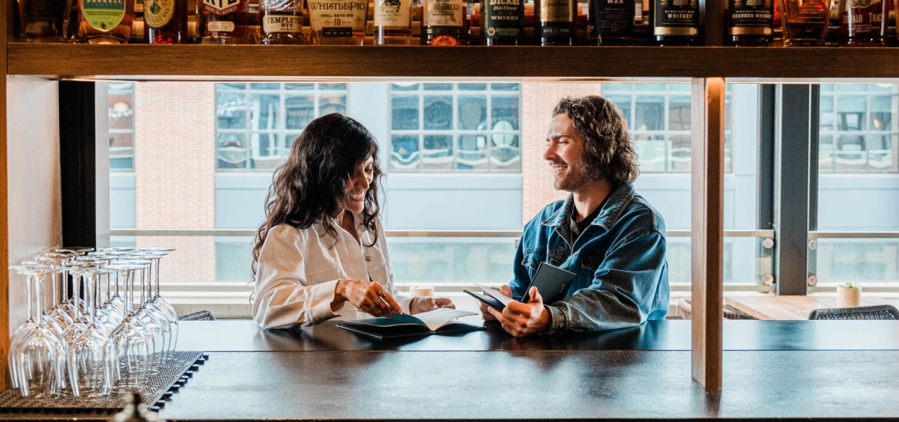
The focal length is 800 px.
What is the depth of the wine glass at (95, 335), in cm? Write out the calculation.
Edge pixels: (91, 269), (91, 394)
Real size ~ 23.3 cm
Size in pixels = 394 - 269 = 125 px
Depth = focal length * real size / size in pixels = 800 * 23.3 / 125 = 149.1 cm
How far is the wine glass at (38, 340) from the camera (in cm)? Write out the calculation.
Edge pixels: (29, 266), (28, 395)
Real size ~ 24.1 cm
Size in pixels = sqrt((29 - 28)**2 + (395 - 266)**2) = 129 px
Depth = focal length * real size / size in pixels = 800 * 24.1 / 129 = 149.5 cm
